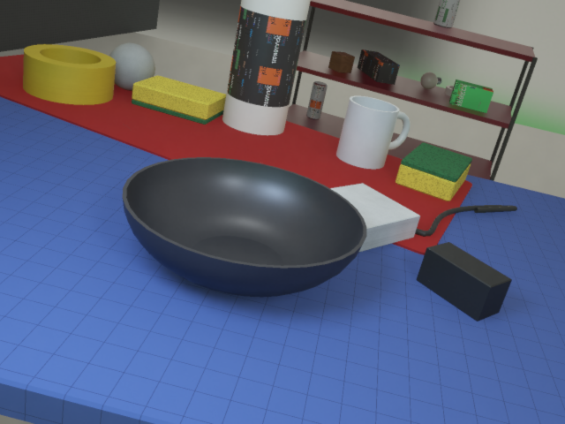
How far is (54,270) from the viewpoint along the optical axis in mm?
466

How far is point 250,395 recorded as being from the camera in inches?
15.13

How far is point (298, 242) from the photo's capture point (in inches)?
22.05

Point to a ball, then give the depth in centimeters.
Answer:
(131, 64), 87.0 centimeters

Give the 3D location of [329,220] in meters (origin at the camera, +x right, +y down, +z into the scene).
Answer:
(0.043, 0.008, 0.560)

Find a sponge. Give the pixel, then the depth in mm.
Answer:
(178,99), 834 mm

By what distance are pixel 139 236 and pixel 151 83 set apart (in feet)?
1.51

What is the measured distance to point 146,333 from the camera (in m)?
0.42

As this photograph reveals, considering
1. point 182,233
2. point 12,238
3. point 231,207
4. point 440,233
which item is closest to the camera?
point 12,238

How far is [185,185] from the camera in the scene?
0.57 metres

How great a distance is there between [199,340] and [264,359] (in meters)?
0.04

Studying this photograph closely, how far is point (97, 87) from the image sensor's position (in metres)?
0.82

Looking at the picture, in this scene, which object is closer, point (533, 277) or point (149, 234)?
point (149, 234)

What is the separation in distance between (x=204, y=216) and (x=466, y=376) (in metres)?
0.26

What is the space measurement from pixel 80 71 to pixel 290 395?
0.56 meters

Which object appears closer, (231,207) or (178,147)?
(231,207)

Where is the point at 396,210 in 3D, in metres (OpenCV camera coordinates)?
(0.115, -0.001, 0.625)

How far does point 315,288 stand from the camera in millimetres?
514

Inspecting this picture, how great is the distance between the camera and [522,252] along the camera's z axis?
26.17 inches
